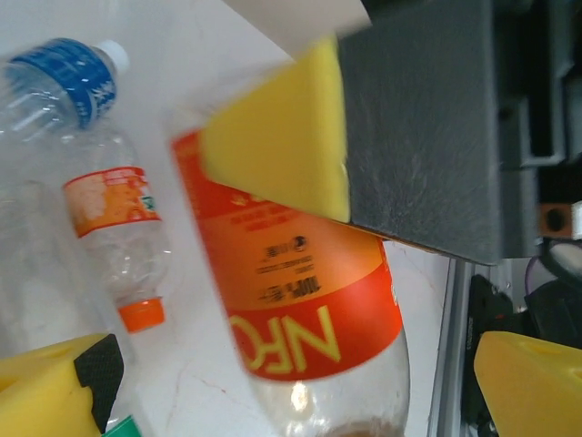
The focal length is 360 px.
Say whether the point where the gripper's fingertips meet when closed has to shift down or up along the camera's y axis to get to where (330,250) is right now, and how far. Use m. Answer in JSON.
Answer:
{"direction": "up", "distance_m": 0.027}

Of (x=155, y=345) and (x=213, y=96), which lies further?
(x=213, y=96)

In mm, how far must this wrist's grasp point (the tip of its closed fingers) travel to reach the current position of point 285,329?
7

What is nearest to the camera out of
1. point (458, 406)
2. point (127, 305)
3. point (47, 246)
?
point (127, 305)

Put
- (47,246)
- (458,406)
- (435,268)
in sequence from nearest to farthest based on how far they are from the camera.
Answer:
(47,246) → (458,406) → (435,268)

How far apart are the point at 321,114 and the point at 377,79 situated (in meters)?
0.013

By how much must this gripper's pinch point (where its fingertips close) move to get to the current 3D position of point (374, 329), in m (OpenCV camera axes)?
(0.021, -0.005, 0.002)

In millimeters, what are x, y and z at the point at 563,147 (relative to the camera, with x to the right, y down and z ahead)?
(60, -16, 79)

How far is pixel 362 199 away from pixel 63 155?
0.905 feet

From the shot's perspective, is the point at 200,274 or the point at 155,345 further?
the point at 200,274

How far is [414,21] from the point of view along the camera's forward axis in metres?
0.068

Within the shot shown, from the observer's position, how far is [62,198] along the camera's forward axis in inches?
10.64

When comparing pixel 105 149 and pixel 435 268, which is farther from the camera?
pixel 435 268

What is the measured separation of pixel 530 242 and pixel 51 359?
10.7 centimetres

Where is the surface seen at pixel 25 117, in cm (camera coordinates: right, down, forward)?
(-18.9, -7.1, 25.1)

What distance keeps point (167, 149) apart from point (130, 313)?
6.85 inches

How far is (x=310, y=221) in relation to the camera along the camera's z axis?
8.9cm

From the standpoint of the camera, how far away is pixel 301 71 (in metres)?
0.069

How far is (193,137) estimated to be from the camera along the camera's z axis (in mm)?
91

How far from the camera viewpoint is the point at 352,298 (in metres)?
0.092

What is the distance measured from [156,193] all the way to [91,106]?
8.5 centimetres

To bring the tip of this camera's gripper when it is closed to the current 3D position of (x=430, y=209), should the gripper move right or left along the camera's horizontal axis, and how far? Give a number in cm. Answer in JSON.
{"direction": "right", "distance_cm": 2.6}

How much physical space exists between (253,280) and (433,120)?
57 mm

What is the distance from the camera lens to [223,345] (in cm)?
27.9

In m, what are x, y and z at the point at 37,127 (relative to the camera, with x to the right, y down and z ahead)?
(-0.184, -0.065, 0.257)

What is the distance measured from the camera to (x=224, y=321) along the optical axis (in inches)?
11.38

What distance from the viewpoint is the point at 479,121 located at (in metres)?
0.069
